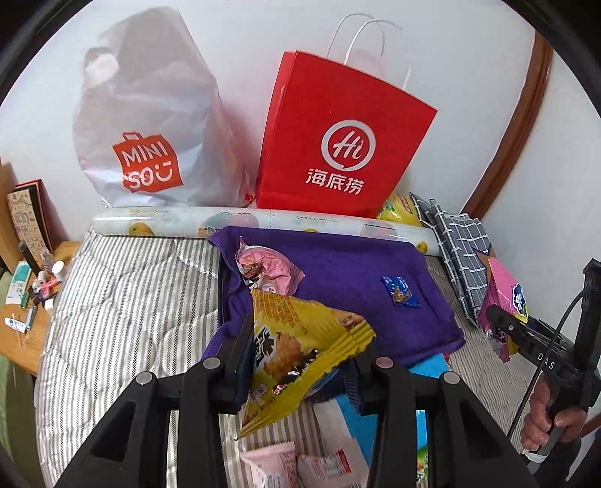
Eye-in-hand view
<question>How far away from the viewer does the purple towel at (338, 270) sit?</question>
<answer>It's roughly 34.1 cm from the lens.</answer>
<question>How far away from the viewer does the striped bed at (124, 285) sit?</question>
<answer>It's roughly 23.2 cm from the lens.</answer>
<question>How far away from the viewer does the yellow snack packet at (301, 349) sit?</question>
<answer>It's roughly 7.5 cm from the lens.</answer>
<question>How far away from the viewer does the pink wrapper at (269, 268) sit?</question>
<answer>It's roughly 25.3 cm from the lens.</answer>
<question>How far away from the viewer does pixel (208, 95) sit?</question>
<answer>It's roughly 20.2 cm from the lens.</answer>
